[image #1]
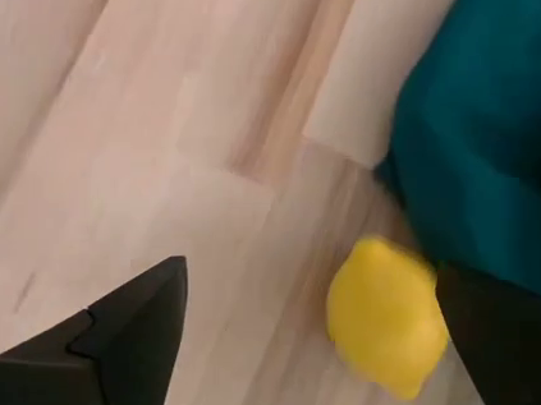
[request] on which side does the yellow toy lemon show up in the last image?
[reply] Right
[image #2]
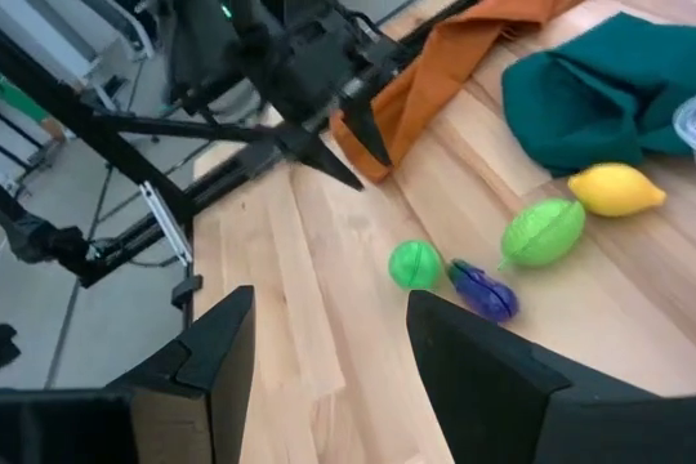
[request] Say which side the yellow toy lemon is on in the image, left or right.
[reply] Right
